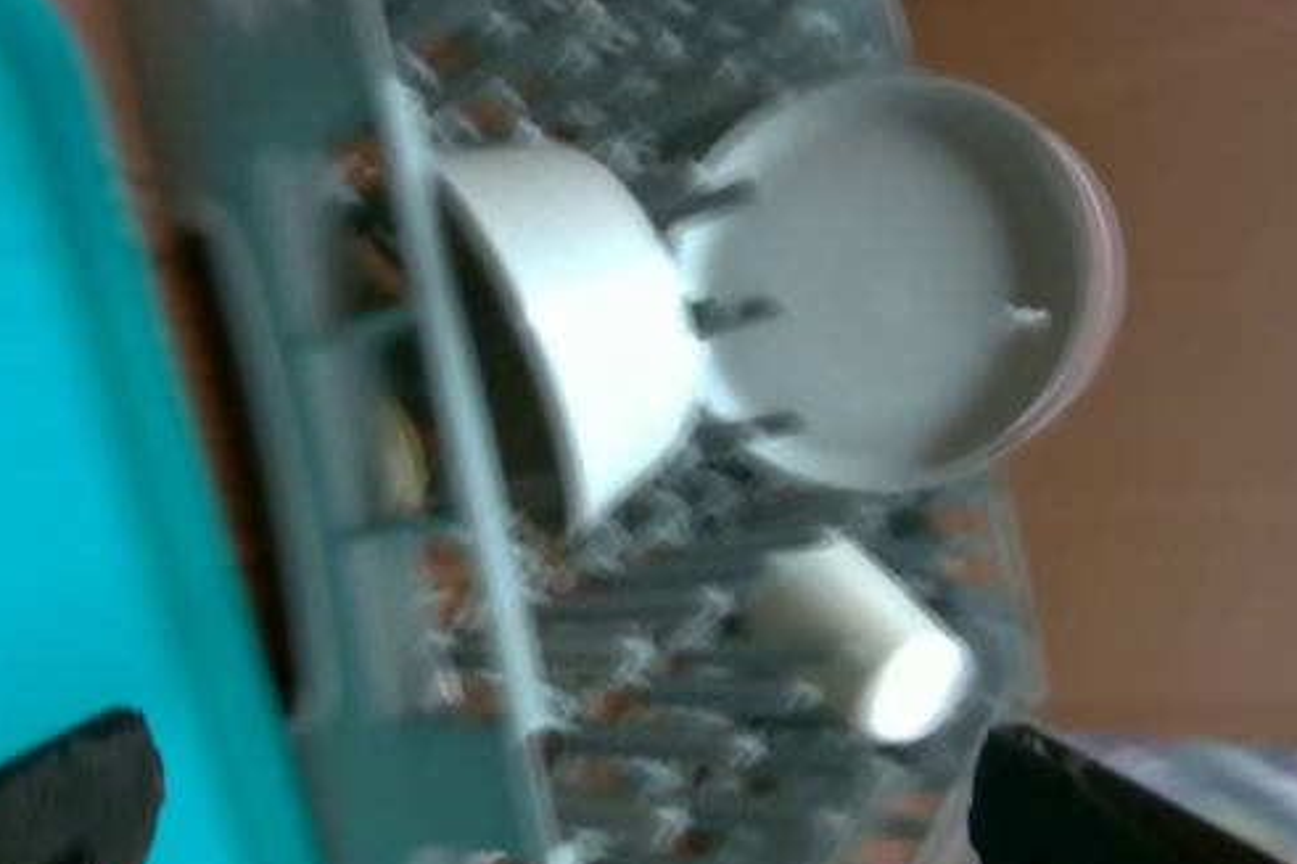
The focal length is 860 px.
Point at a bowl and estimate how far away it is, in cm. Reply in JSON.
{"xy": [566, 321], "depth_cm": 20.1}
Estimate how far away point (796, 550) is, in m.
0.437
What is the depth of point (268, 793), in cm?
24.6
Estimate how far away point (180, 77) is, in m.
0.245
